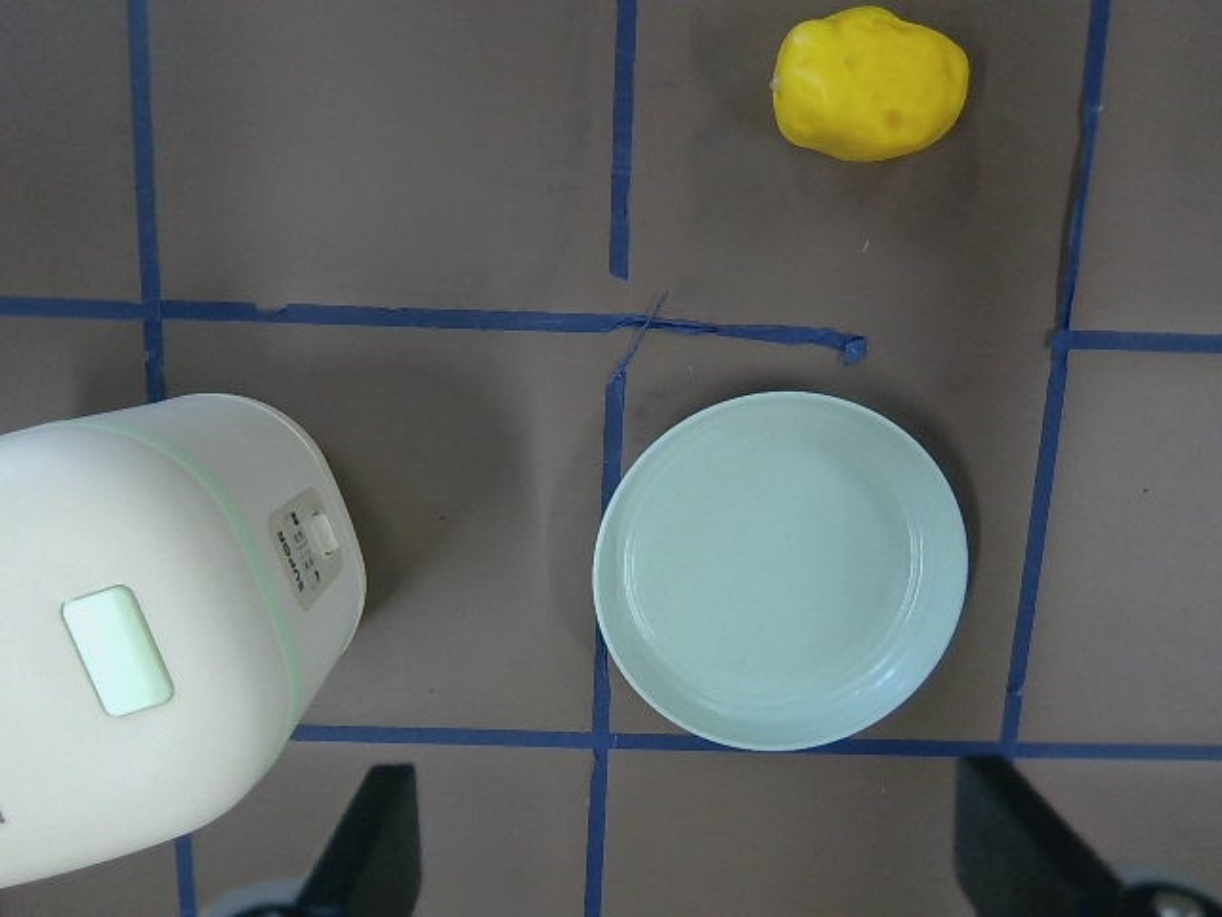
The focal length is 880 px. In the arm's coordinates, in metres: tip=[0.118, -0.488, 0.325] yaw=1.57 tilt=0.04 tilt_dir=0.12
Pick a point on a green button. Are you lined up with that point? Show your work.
Green button: at (107, 625)
Where the gripper would land: (637, 493)
Offset right in the picture ≈ -0.187 m
Offset up in the picture ≈ -0.014 m
Picture right, in the arm's axes = (cos(yaw), sin(yaw)) = (cos(1.57), sin(1.57)) = (0.001, 1.000)
Picture up, in the arm's axes = (-sin(yaw), cos(yaw)) = (-1.000, 0.001)
Move = offset right × picture right + offset up × picture up = -0.187 × (0.001, 1.000) + (-0.014) × (-1.000, 0.001) = (0.014, -0.187) m
New position = tip + move = (0.118, -0.488) + (0.014, -0.187) = (0.132, -0.675) m
Distance to move = √(0.014² + (-0.187)²) = 0.188 m
Lined up (within 0.02 m)? 0.188 ≥ 0.02, so no
